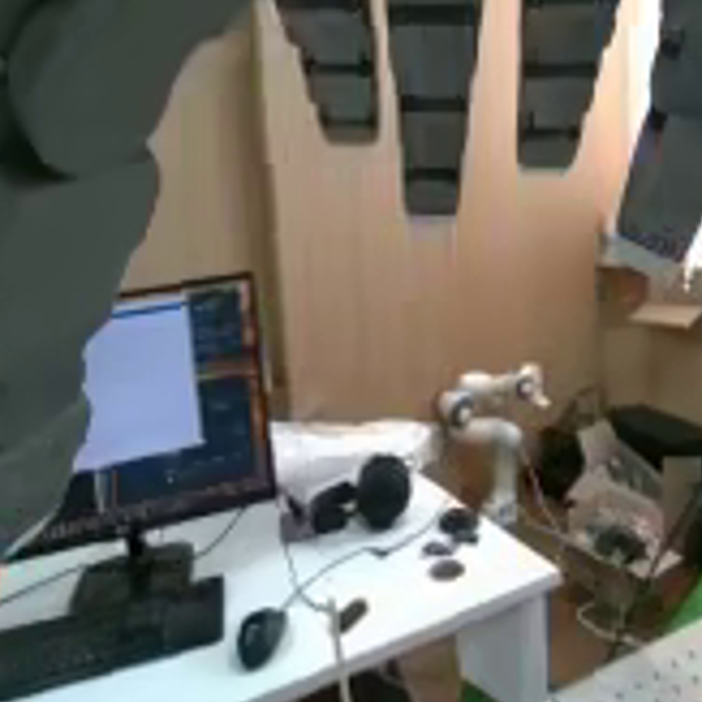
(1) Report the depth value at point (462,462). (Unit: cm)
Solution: Approx. 299.9 cm
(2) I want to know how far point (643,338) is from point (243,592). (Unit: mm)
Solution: Approx. 2834 mm
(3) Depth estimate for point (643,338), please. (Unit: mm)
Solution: Approx. 3156 mm
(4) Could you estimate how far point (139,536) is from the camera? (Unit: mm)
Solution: Approx. 1134 mm
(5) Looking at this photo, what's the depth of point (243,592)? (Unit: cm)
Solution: Approx. 99.9 cm
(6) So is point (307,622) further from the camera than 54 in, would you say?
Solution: No
